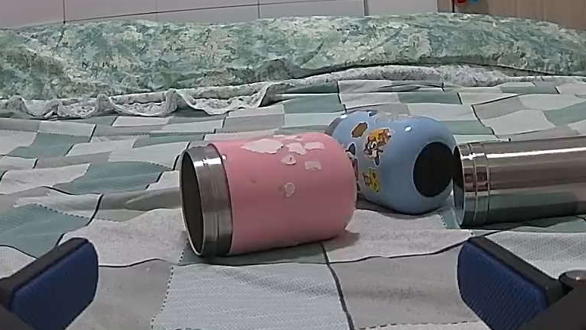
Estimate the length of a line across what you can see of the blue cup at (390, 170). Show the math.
Actual size ≈ 7.8 cm
Edges: (385, 208), (399, 114)
Size in the image = √((399 - 385)² + (208 - 114)²) = 95 px
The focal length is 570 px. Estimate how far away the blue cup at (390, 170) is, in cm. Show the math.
Distance from the camera = focal length × actual size / size in the image = 570 × 7.8 / 95 = 46.8 cm
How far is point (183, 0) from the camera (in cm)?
236.2
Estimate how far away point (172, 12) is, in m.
2.37
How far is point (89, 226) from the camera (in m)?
0.44
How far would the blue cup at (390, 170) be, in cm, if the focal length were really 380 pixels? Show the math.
Distance from the camera = focal length × actual size / size in the image = 380 × 7.8 / 95 = 31.2 cm
